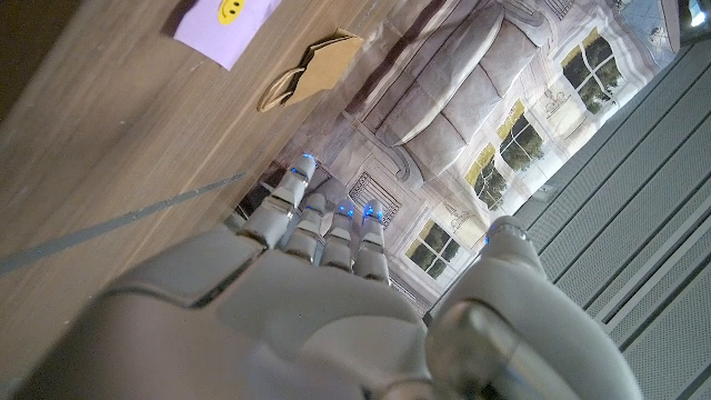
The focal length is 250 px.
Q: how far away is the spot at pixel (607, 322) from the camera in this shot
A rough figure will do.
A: The range from the camera to the spot at pixel (607, 322) is 1.15 m.
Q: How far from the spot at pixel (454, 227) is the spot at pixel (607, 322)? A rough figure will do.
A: The distance from the spot at pixel (607, 322) to the spot at pixel (454, 227) is 0.90 m.
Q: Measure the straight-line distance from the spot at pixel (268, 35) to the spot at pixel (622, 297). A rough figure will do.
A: The straight-line distance between the spot at pixel (268, 35) and the spot at pixel (622, 297) is 1.71 m.
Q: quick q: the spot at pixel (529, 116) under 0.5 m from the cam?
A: No.
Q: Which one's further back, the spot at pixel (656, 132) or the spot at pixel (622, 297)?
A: For the spot at pixel (656, 132) versus the spot at pixel (622, 297), the deeper object is the spot at pixel (656, 132).
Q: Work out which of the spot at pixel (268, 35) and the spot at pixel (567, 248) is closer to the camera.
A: The spot at pixel (268, 35) and the spot at pixel (567, 248) differ in depth, and the closer of them is the spot at pixel (268, 35).
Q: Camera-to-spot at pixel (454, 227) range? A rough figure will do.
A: The image puts the spot at pixel (454, 227) at a depth of 0.98 m.
